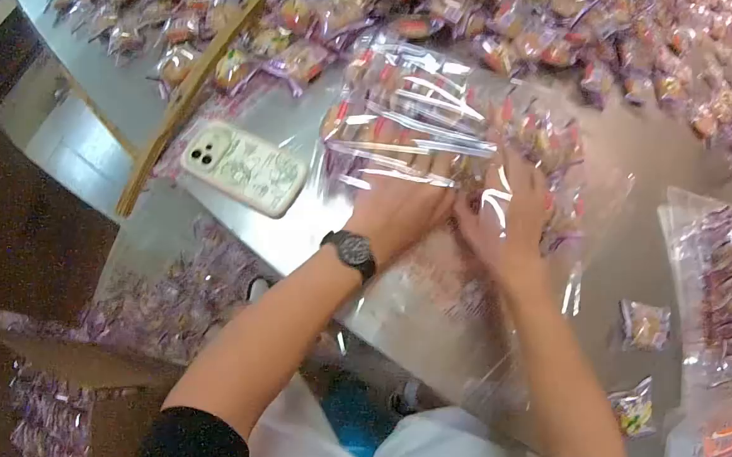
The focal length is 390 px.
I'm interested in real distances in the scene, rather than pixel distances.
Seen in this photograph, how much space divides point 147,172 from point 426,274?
399mm

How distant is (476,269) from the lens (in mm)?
463

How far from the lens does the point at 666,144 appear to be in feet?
1.858

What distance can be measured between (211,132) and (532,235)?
1.378ft

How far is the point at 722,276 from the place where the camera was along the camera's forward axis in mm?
454

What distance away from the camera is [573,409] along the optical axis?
0.277 meters

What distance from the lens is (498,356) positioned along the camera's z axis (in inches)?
16.92

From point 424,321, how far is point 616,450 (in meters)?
0.255

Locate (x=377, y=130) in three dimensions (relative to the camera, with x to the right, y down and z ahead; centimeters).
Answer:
(1.1, -10.9, 42.4)

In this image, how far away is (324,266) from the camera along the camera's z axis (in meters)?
0.339

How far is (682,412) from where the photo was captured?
40.3 centimetres

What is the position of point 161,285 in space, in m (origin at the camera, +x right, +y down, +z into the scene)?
(-0.602, 0.153, 1.008)

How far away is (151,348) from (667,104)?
4.624 ft

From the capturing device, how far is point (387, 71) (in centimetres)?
44.6

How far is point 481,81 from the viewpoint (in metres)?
0.520

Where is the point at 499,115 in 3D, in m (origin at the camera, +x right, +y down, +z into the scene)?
(0.169, -0.149, 0.469)
